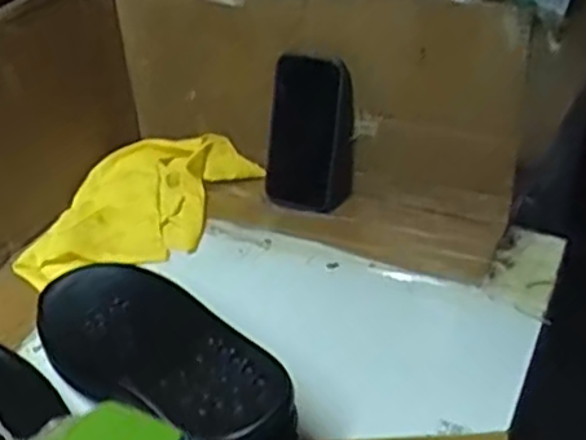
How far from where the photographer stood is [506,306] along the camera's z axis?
71.7 cm

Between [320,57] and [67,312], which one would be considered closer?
[67,312]

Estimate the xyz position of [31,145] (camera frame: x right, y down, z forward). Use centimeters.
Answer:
(-30.3, -8.6, 88.3)

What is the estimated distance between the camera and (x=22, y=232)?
863mm

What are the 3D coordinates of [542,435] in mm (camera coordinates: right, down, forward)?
(395, 341, 1236)

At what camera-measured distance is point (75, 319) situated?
0.690m

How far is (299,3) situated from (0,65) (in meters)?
0.331

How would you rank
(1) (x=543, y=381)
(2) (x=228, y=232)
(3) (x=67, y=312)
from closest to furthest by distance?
(3) (x=67, y=312), (2) (x=228, y=232), (1) (x=543, y=381)

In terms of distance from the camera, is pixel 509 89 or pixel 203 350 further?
pixel 509 89

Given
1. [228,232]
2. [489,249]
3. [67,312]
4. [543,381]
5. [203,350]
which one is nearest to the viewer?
[203,350]

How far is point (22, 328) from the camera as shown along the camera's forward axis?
0.786m

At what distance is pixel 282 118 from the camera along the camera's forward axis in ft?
2.951

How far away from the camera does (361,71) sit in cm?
87.5

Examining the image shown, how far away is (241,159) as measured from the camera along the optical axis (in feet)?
3.077

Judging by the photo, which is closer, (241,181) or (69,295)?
(69,295)

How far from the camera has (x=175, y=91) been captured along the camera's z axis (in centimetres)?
97.9

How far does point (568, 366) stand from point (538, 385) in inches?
2.84

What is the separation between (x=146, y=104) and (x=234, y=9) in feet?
0.645

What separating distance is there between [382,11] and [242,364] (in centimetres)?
44.5

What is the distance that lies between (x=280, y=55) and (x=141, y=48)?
201 millimetres

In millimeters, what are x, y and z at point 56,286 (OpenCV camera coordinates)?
(-222, 62, 715)

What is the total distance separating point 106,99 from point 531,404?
78.5 cm

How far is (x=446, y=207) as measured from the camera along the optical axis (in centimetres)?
82.9
